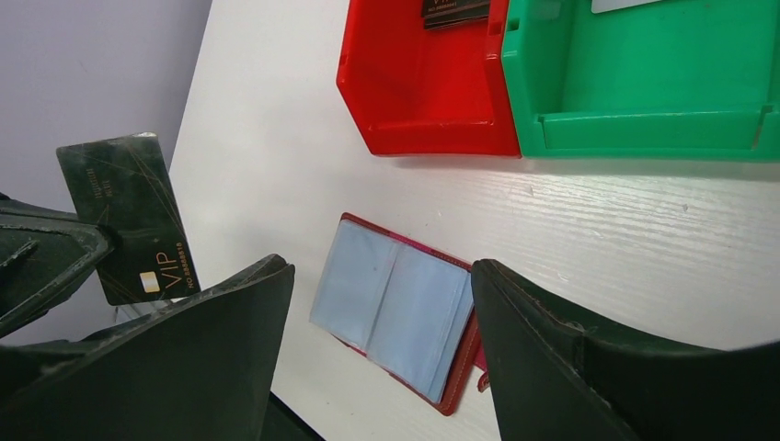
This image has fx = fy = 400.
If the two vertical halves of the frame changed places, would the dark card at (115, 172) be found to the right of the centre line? yes
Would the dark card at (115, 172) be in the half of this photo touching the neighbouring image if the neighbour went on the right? no
